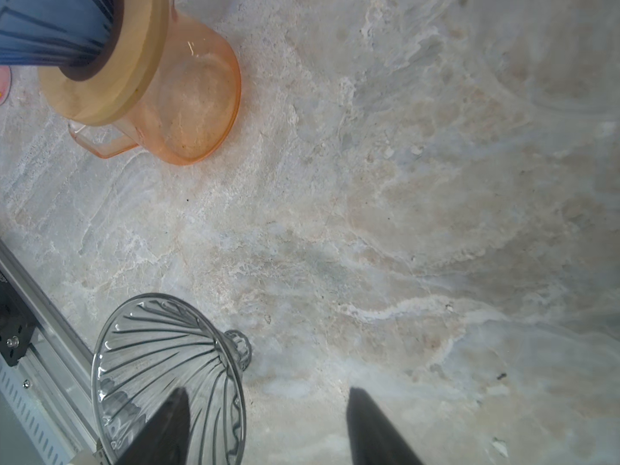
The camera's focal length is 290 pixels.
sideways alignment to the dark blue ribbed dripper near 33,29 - Left: 94 millimeters.
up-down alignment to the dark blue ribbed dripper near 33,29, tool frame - Up: 106 millimeters.
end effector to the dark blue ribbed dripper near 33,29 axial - 82 millimeters.
